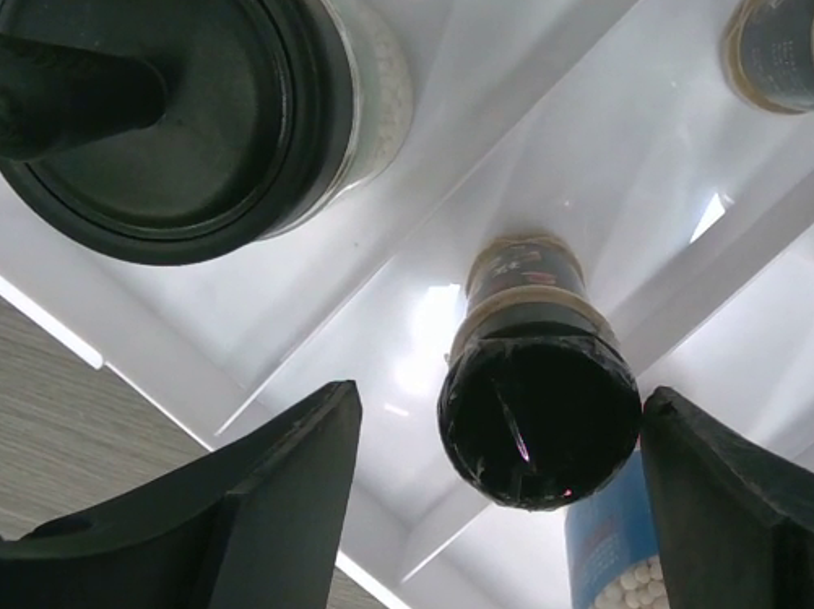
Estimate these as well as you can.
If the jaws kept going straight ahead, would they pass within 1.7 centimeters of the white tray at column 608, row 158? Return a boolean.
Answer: False
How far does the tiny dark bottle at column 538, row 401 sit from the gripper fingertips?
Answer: My estimate: 2.5 centimeters.
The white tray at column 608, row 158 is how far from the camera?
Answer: 22.9 centimeters, roughly.
